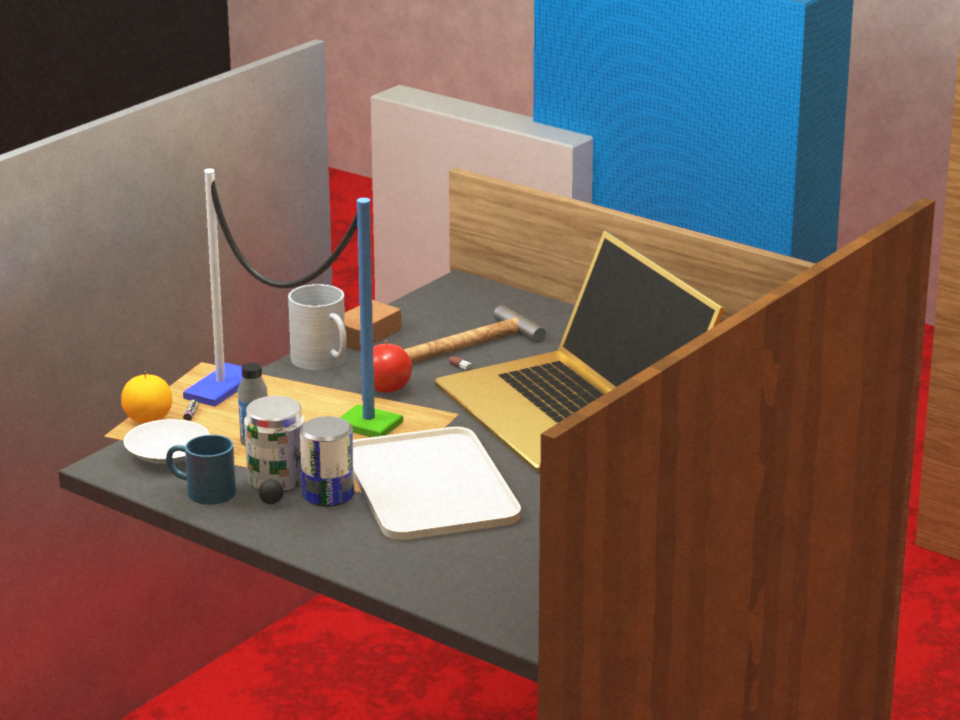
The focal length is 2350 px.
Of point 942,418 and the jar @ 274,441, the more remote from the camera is point 942,418.
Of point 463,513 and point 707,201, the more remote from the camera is point 707,201.
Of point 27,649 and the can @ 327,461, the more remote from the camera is point 27,649.
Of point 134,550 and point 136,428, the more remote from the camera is point 134,550.
